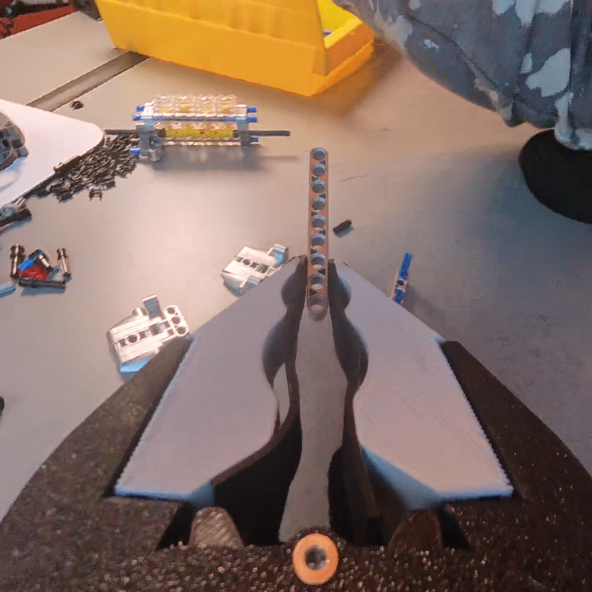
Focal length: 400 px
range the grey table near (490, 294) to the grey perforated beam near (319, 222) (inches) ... 6
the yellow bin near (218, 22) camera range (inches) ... 16
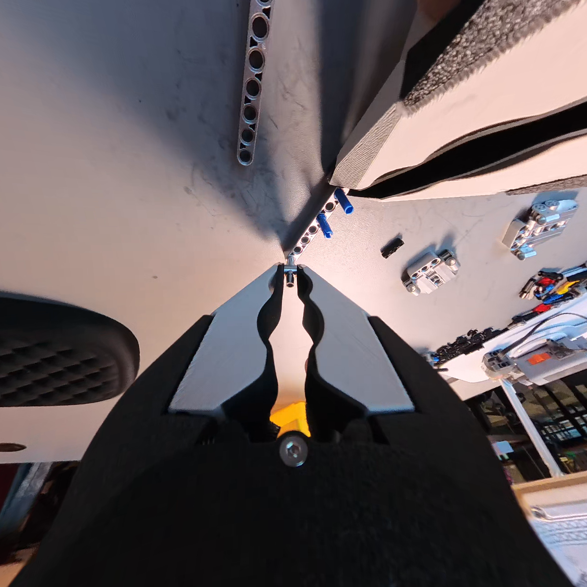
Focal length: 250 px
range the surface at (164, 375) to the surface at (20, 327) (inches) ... 6
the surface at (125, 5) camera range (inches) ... 3
